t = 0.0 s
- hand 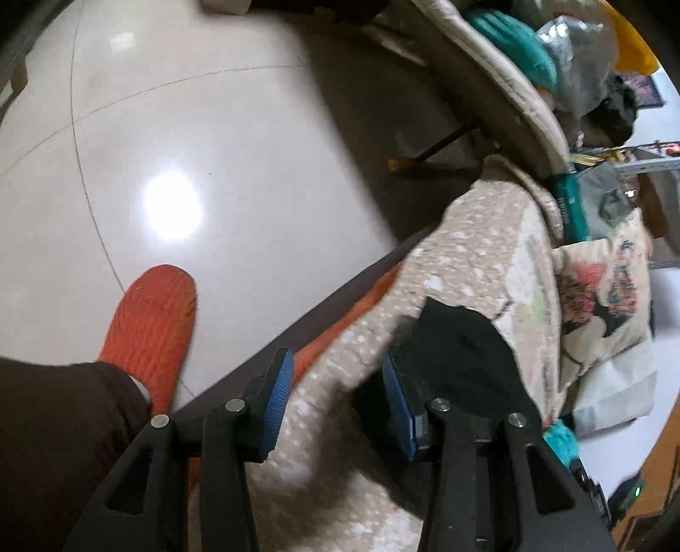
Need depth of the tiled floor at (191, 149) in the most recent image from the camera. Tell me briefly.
Depth: 38.2 cm.
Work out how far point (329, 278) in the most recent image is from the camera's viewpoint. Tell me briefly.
Maybe 53.1 cm.
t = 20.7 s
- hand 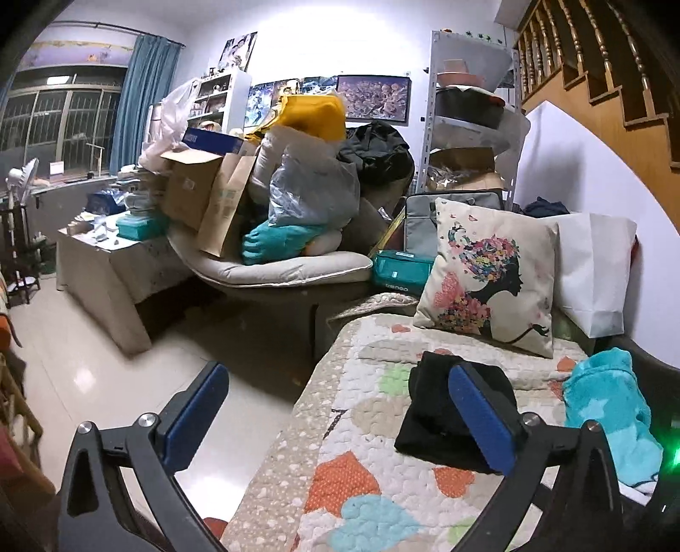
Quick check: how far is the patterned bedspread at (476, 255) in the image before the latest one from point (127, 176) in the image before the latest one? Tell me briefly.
Estimated: 54.4 cm.
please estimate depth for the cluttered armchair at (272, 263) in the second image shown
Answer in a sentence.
It's roughly 69.3 cm from the lens.
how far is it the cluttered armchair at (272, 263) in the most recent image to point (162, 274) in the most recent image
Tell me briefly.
approx 64.3 cm
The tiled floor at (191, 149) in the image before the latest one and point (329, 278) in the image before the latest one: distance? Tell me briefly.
About 38.0 cm apart.
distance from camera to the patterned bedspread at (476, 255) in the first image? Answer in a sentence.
It's about 25.1 cm away.
